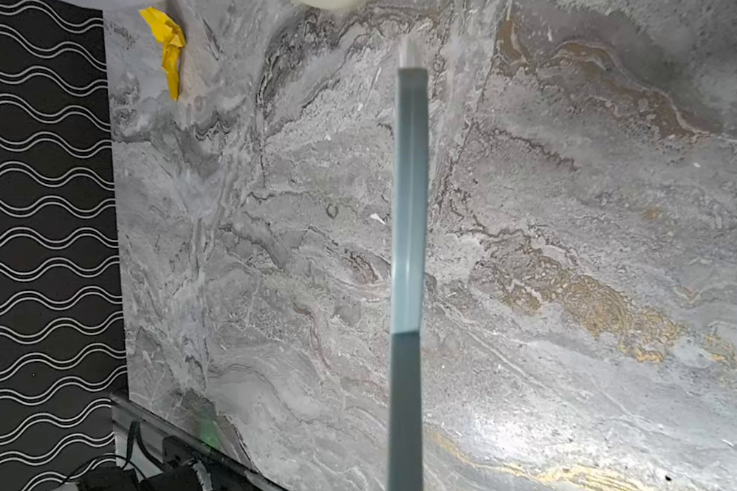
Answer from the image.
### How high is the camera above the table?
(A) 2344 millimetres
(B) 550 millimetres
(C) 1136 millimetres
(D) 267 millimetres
(D) 267 millimetres

